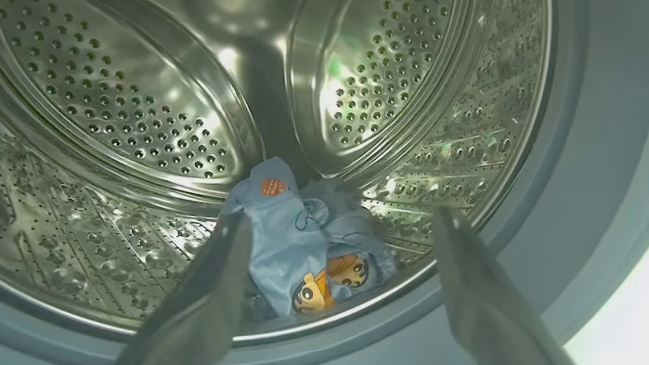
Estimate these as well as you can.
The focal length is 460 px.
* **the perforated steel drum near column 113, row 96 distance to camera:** 47.8 cm
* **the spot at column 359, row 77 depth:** 50.5 cm
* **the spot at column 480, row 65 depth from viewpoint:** 45.1 cm
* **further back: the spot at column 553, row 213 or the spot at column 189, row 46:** The spot at column 189, row 46
